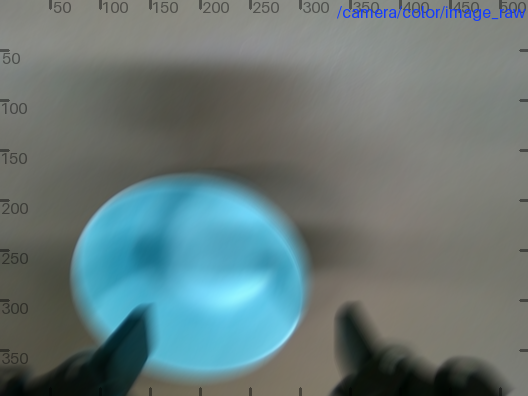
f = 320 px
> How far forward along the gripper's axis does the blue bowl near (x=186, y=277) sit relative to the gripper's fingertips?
4.9 centimeters
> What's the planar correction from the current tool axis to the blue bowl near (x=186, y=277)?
left 4.2 centimeters, then up 0.2 centimeters
